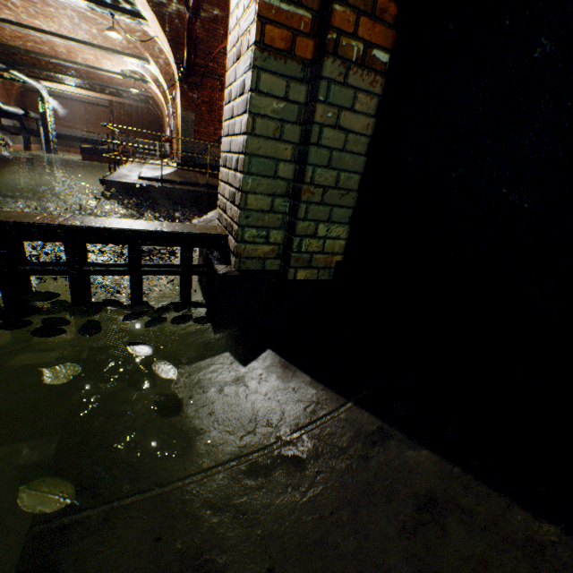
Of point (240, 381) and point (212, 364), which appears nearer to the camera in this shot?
point (240, 381)

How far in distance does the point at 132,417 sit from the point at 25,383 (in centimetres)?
71

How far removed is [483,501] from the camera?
80 cm

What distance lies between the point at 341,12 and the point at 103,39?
15.2m

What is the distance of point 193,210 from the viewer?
8.70m

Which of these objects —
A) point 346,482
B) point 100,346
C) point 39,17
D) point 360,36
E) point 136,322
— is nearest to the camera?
point 346,482

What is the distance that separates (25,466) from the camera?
3.56ft

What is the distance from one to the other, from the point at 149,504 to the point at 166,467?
0.12m

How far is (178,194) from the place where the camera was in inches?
329

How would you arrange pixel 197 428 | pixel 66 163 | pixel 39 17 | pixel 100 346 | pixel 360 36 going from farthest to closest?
1. pixel 66 163
2. pixel 39 17
3. pixel 100 346
4. pixel 360 36
5. pixel 197 428

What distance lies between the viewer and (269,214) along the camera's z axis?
5.46 ft

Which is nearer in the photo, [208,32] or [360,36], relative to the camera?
[360,36]

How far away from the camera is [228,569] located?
77 cm

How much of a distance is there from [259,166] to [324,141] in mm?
362

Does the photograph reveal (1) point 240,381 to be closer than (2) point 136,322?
Yes

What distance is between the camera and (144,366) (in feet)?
4.84

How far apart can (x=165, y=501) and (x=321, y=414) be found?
61 cm

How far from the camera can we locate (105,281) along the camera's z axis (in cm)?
260

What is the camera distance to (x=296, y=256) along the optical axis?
1.67 meters

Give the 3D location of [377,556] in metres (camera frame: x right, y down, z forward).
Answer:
(0.24, 0.73, 0.77)

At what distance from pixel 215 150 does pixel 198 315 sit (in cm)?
1001

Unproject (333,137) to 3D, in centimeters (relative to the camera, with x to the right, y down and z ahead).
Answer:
(24, -76, 146)

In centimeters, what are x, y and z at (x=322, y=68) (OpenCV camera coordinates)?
(17, -101, 132)
